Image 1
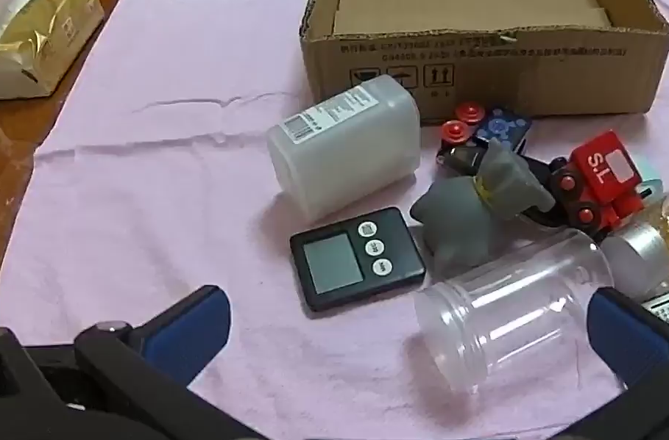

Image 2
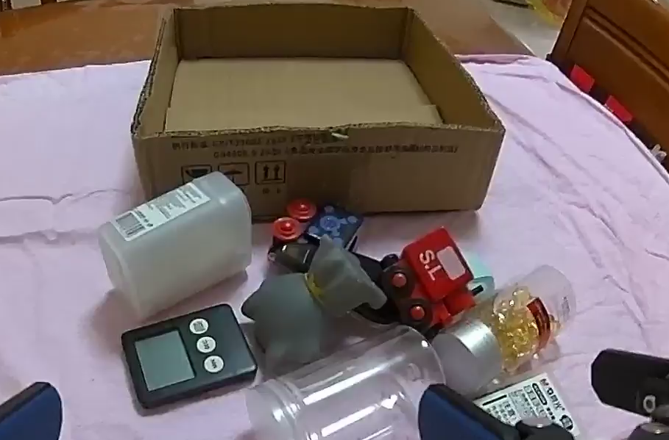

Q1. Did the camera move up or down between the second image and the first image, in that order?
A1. Down.

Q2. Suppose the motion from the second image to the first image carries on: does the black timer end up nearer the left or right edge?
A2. Right.

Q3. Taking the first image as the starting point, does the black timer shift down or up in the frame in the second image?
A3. Down.

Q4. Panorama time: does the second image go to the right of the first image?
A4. Yes.

